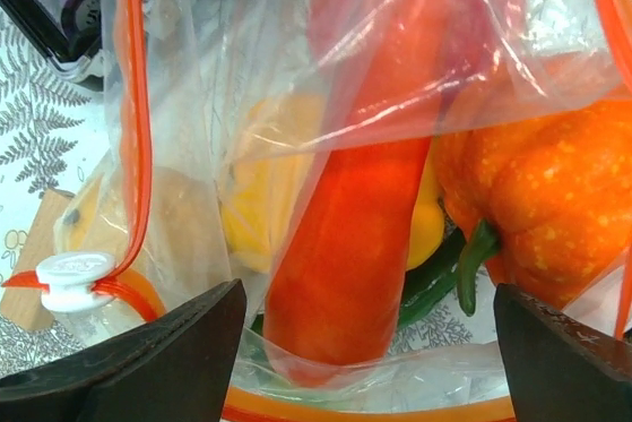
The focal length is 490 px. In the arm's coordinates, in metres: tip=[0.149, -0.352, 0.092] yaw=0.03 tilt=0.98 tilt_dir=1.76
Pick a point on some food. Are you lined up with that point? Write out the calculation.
Food: pixel (560, 177)
Where the gripper would land if it went straight down: (367, 294)
Error right in the picture ≈ 0.055 m
Error up in the picture ≈ 0.030 m
Picture right, in the arm's axes = (cos(yaw), sin(yaw)) = (cos(0.03), sin(0.03)) = (1.000, 0.030)
Picture up, in the arm's axes = (-sin(yaw), cos(yaw)) = (-0.030, 1.000)
Move = error right × picture right + error up × picture up = 0.055 × (1.000, 0.030) + 0.030 × (-0.030, 1.000) = (0.054, 0.032) m
Goal = tip + move = (0.149, -0.352) + (0.054, 0.032) = (0.203, -0.320) m
Length of the move = √(0.054² + 0.032²) = 0.063 m
Lined up (within 0.02 m)? 0.063 ≥ 0.02, so no
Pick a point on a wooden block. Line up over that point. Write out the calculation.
Wooden block: pixel (20, 307)
Where the gripper would land if it went straight down: (367, 294)
Error right in the picture ≈ -0.211 m
Error up in the picture ≈ -0.012 m
Picture right, in the arm's axes = (cos(yaw), sin(yaw)) = (cos(0.03), sin(0.03)) = (1.000, 0.030)
Picture up, in the arm's axes = (-sin(yaw), cos(yaw)) = (-0.030, 1.000)
Move = error right × picture right + error up × picture up = -0.211 × (1.000, 0.030) + (-0.012) × (-0.030, 1.000) = (-0.211, -0.018) m
Goal = tip + move = (0.149, -0.352) + (-0.211, -0.018) = (-0.062, -0.370) m
Length of the move = √((-0.211)² + (-0.018)²) = 0.212 m
Lined up before moving (within 0.02 m)? 0.212 ≥ 0.02, so no
